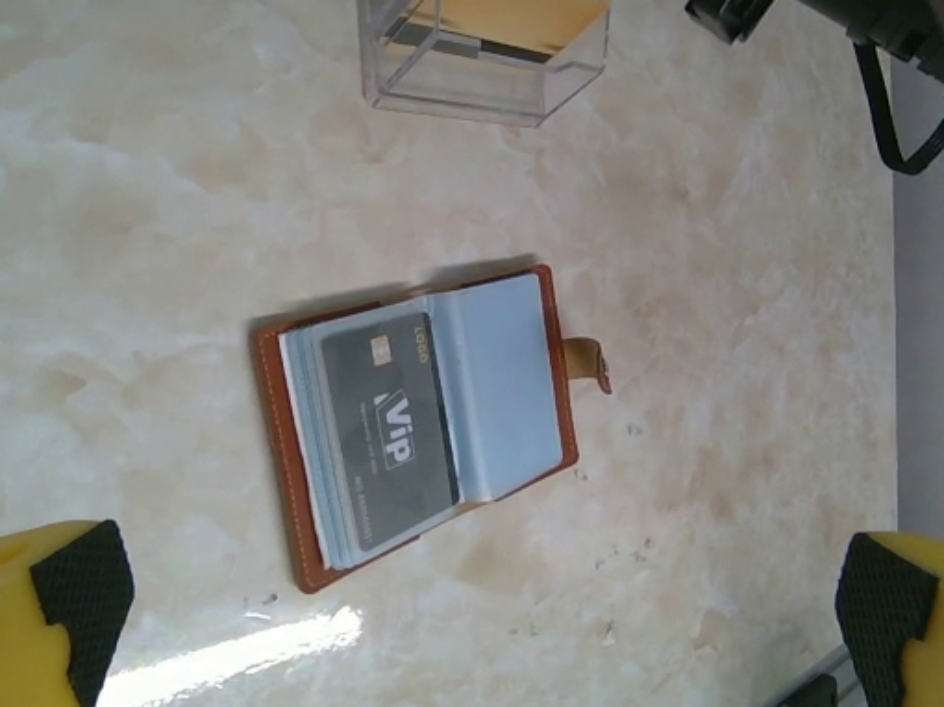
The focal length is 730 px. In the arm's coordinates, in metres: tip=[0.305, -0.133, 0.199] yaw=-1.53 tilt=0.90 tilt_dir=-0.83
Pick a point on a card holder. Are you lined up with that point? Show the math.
Card holder: at (496, 345)
Going straight down, the gripper lands at: (74, 435)
Error right in the image ≈ 0.171 m
Error up in the image ≈ 0.030 m
Image right, in the arm's axes = (cos(yaw), sin(yaw)) = (cos(-1.53), sin(-1.53)) = (0.041, -0.999)
Image up, in the arm's axes = (-sin(yaw), cos(yaw)) = (0.999, 0.041)
Move = error right × image right + error up × image up = 0.171 × (0.041, -0.999) + 0.030 × (0.999, 0.041) = (0.037, -0.170) m
New position = tip + move = (0.305, -0.133) + (0.037, -0.170) = (0.342, -0.303) m
Distance to move = √(0.037² + (-0.170)²) = 0.174 m
Lined up (within 0.02 m)? 0.174 ≥ 0.02, so no
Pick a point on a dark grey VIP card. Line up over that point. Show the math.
Dark grey VIP card: at (382, 365)
Going straight down, the gripper lands at: (74, 435)
Error right in the image ≈ 0.108 m
Error up in the image ≈ 0.022 m
Image right, in the arm's axes = (cos(yaw), sin(yaw)) = (cos(-1.53), sin(-1.53)) = (0.041, -0.999)
Image up, in the arm's axes = (-sin(yaw), cos(yaw)) = (0.999, 0.041)
Move = error right × image right + error up × image up = 0.108 × (0.041, -0.999) + 0.022 × (0.999, 0.041) = (0.026, -0.107) m
New position = tip + move = (0.305, -0.133) + (0.026, -0.107) = (0.331, -0.240) m
Distance to move = √(0.026² + (-0.107)²) = 0.110 m
Lined up to begin with (within 0.02 m)? 0.110 ≥ 0.02, so no
